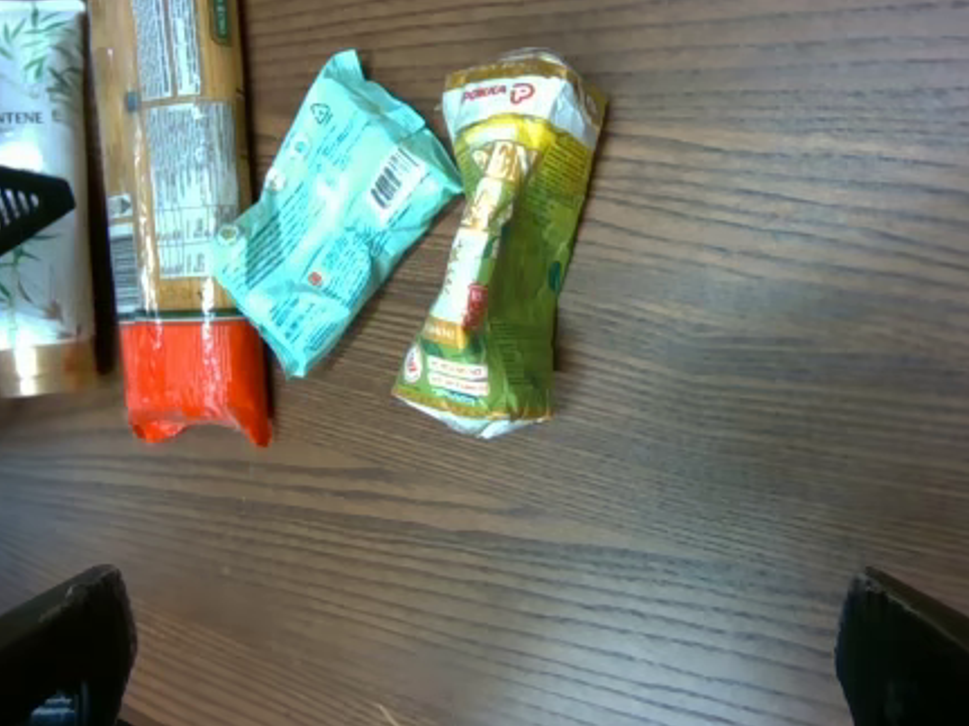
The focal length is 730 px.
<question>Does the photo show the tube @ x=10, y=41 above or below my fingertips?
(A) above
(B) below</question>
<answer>(A) above</answer>
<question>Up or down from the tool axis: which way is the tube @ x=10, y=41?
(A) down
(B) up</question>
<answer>(B) up</answer>
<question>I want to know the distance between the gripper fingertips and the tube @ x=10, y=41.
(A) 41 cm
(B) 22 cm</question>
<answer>(A) 41 cm</answer>
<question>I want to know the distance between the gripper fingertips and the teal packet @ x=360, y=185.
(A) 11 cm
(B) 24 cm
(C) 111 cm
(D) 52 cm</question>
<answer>(B) 24 cm</answer>
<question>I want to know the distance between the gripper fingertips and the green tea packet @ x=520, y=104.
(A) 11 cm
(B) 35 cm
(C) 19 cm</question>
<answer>(C) 19 cm</answer>
